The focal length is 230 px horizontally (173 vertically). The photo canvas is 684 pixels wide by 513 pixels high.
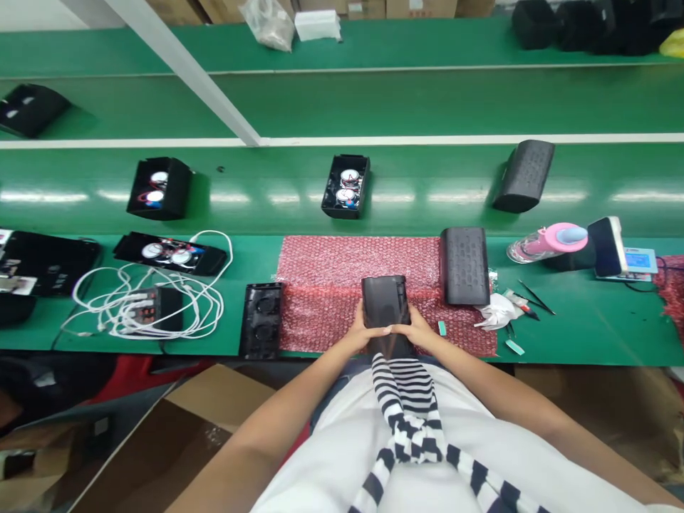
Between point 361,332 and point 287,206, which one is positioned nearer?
point 361,332

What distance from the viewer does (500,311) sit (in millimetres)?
420

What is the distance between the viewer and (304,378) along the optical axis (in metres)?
0.376

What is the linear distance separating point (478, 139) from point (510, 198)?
283mm

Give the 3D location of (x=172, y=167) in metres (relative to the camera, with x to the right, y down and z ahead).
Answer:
(-0.455, -0.326, 0.750)

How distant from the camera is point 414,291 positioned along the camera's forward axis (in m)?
0.525

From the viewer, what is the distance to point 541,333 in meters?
0.438

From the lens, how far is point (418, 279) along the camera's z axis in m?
0.531

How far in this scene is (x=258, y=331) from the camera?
598 millimetres

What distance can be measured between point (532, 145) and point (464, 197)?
8.80 inches

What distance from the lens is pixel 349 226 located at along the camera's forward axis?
65.7cm

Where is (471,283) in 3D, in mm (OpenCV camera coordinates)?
(261, 74, 411)

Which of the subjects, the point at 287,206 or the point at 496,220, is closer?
the point at 496,220

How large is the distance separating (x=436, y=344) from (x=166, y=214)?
81.1 cm

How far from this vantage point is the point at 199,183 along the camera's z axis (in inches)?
31.67

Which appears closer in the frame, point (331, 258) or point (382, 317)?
point (382, 317)

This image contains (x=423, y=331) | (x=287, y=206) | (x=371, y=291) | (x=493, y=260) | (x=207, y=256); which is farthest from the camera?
(x=287, y=206)

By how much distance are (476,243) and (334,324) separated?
41.6cm

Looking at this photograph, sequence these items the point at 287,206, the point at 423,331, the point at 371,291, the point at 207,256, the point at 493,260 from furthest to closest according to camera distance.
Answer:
the point at 287,206 → the point at 207,256 → the point at 493,260 → the point at 371,291 → the point at 423,331

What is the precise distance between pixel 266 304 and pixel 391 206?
1.542ft

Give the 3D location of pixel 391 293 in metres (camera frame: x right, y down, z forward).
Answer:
(0.099, 0.099, 0.438)

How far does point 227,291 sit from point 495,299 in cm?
66.5

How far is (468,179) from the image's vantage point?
0.594m
